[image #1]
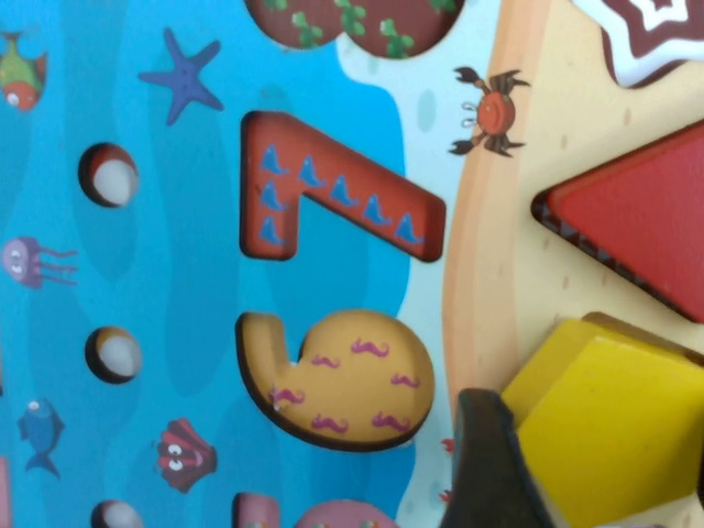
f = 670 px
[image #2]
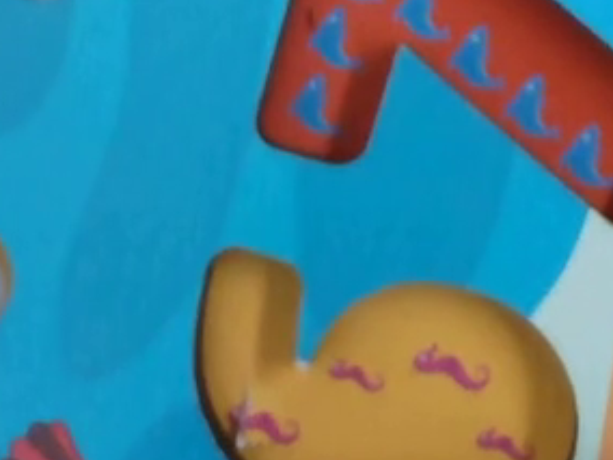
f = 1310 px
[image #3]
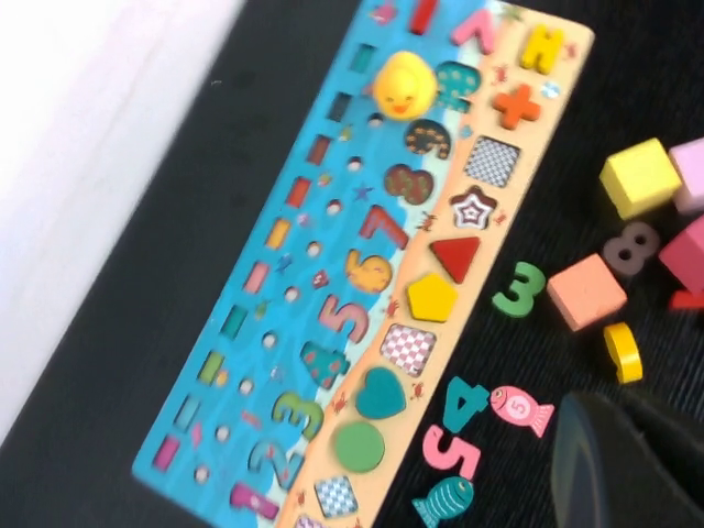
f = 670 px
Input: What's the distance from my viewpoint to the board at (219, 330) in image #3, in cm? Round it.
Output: 51cm
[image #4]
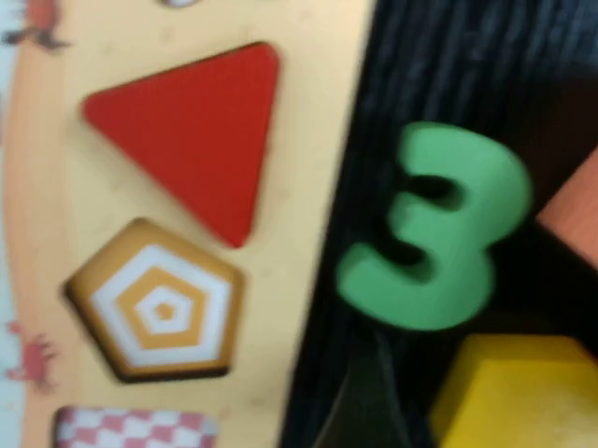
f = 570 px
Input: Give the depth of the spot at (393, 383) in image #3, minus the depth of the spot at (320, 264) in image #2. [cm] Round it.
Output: 34cm
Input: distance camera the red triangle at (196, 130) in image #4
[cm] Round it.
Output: 9cm
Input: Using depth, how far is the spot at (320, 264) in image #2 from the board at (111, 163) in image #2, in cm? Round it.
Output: 2cm
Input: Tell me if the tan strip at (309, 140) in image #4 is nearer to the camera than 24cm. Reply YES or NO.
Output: YES
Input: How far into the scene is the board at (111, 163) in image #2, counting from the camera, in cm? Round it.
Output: 13cm
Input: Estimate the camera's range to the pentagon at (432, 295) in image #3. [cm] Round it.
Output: 48cm
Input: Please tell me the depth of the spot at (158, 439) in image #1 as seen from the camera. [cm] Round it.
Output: 14cm
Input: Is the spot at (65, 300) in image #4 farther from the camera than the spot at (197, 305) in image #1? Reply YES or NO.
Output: NO
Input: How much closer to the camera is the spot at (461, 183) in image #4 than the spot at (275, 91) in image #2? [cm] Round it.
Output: 3cm
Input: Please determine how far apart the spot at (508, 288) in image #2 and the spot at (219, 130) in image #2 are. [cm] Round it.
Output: 3cm
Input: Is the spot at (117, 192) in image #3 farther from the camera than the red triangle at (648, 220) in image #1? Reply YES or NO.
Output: YES
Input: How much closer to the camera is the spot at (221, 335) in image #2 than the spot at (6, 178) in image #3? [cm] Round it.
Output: 32cm
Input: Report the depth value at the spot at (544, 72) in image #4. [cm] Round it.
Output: 10cm
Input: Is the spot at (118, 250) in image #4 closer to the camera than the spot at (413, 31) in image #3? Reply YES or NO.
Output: YES
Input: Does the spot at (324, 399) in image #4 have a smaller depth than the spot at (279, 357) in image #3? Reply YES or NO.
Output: YES
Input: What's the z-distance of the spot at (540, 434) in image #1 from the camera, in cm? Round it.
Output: 11cm
